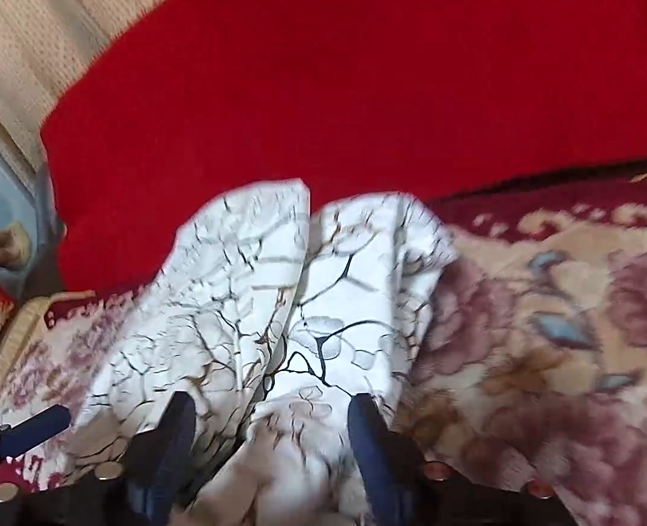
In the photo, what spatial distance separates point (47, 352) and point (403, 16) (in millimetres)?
856

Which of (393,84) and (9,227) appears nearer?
(393,84)

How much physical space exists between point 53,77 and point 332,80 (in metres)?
1.003

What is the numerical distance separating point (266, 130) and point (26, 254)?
2.968 ft

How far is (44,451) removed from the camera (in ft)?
1.021

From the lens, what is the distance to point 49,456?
296mm

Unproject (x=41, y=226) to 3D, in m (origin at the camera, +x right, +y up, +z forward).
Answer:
(-0.965, 0.154, 1.001)

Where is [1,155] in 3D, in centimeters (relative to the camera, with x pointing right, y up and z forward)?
(-124.1, 48.2, 100.2)

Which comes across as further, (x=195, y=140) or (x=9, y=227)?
(x=9, y=227)

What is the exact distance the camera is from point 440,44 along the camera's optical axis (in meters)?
0.396

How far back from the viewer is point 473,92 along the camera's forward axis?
1.289ft

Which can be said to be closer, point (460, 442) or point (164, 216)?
point (460, 442)

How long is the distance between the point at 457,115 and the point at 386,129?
3.73 inches

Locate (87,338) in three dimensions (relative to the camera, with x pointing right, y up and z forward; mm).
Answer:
(-390, -121, 512)

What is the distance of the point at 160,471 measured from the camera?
0.072 m

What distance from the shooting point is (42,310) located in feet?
2.532

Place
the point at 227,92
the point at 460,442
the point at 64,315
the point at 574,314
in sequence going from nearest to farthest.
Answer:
the point at 460,442, the point at 574,314, the point at 227,92, the point at 64,315

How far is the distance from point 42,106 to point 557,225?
4.620 feet

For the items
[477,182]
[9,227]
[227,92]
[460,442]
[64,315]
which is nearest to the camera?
[460,442]

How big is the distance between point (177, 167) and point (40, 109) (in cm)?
86.3

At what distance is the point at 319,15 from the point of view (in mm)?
450

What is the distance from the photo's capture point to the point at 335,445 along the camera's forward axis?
0.128 m

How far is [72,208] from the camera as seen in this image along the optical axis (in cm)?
78.7
